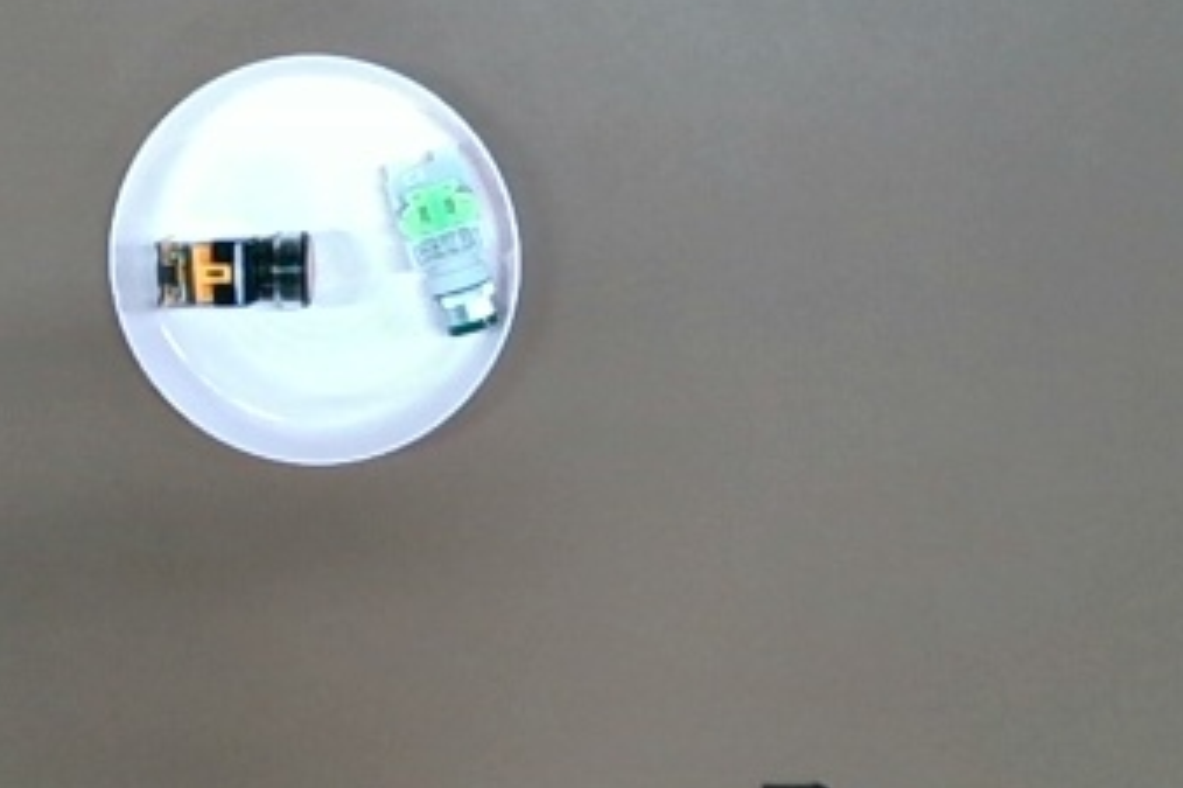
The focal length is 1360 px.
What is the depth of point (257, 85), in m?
0.60
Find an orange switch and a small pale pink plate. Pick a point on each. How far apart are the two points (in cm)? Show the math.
Orange switch: pixel (232, 274), depth ~ 59.1 cm
Small pale pink plate: pixel (320, 408), depth ~ 62.9 cm
Gap in the image plane ~ 7.0 cm
Depth gap = 62.9 - 59.1 = 3.8 cm
Total distance = sqrt(gap in the image plane**2 + depth gap**2) = sqrt(7.0**2 + 3.8**2) = 8.0 cm
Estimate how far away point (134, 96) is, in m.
0.61
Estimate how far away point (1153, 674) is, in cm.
64.5
